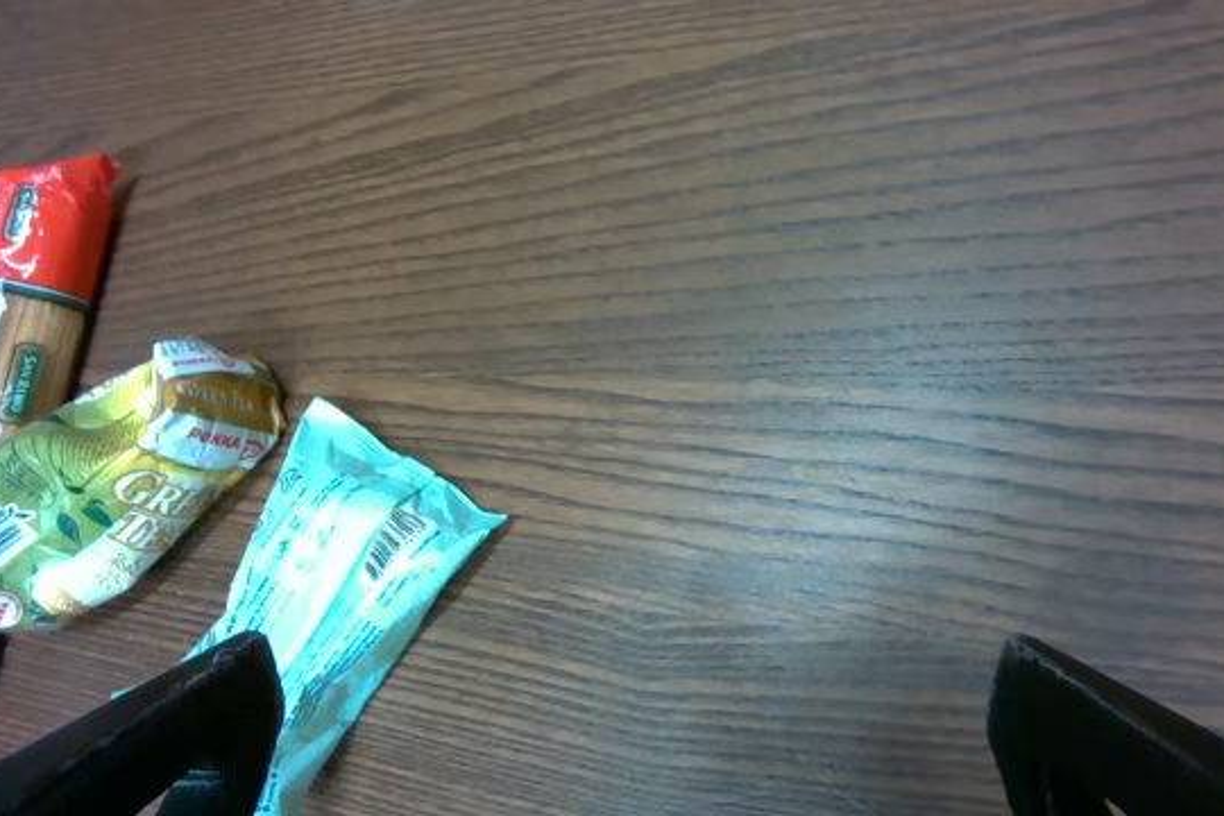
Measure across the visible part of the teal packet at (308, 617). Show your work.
True span ≈ 5.9 cm
Edges: (237, 571), (389, 670)
Apparent span = √((389 - 237)² + (670 - 571)²) = 181 px
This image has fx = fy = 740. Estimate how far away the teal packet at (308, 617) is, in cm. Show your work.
Distance from the camera = focal length × true span / apparent span = 740 × 5.9 / 181 = 24.1 cm
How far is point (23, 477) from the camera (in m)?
0.252
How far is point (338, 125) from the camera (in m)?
0.306
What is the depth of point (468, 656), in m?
0.239
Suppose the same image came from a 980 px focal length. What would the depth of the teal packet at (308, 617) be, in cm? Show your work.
Distance from the camera = focal length × true span / apparent span = 980 × 5.9 / 181 = 31.9 cm
